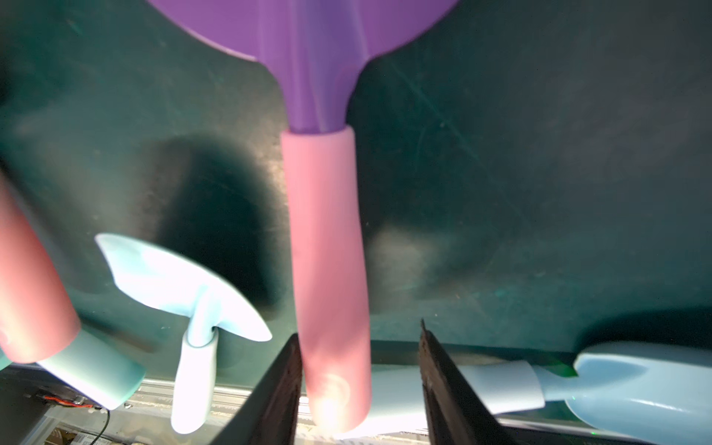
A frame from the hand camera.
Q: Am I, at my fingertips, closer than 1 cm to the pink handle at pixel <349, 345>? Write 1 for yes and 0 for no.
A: 0
